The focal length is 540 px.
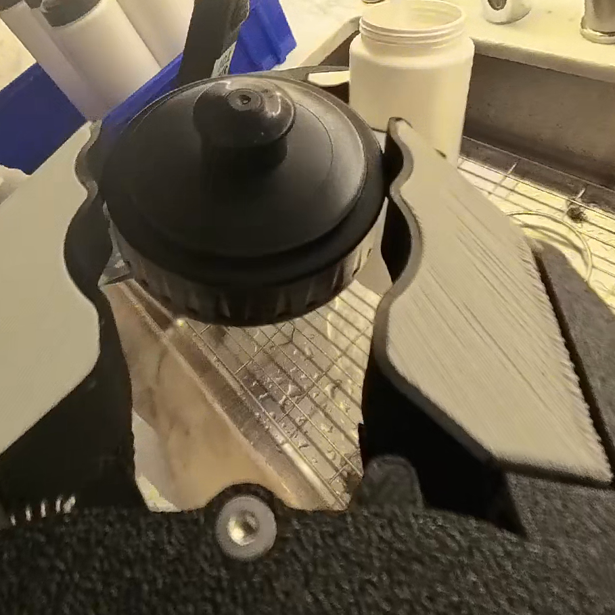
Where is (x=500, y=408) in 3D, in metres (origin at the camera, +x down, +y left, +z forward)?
(0.011, -0.023, 0.075)

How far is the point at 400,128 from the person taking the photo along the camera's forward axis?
0.12 metres

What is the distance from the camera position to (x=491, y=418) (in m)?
0.07

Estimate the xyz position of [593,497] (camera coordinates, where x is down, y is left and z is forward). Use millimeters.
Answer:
(19, -30, 69)

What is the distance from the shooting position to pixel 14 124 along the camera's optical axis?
67.3cm

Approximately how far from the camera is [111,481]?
0.06m

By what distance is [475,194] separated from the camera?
4.17 inches

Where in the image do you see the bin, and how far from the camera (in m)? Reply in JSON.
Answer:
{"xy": [262, 34], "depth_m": 0.581}

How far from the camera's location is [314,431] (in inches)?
23.00

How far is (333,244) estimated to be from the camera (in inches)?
4.54

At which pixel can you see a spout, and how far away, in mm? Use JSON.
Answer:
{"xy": [237, 189], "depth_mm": 113}

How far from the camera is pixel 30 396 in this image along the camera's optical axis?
0.07m
